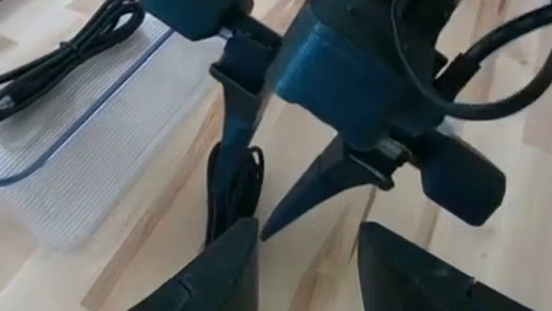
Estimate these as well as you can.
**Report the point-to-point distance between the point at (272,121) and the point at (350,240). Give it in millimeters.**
107 mm

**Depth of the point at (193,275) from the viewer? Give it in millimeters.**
77 mm

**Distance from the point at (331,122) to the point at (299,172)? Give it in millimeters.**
161 mm

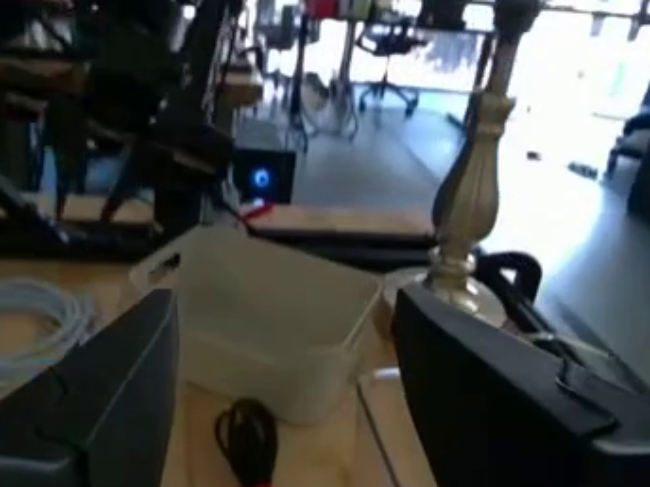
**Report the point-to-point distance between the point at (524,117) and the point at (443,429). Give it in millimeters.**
4891 mm

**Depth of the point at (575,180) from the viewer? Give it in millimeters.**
4215 mm

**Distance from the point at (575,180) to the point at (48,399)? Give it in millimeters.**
4480 mm

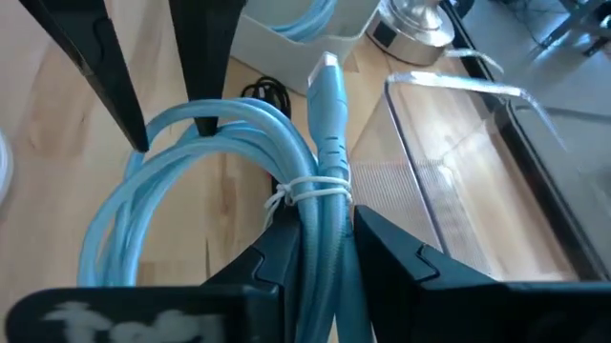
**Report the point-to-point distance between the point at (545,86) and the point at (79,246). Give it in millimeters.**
2937 mm

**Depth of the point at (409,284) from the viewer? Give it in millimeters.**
64 mm

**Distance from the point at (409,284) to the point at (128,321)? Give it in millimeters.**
51 mm

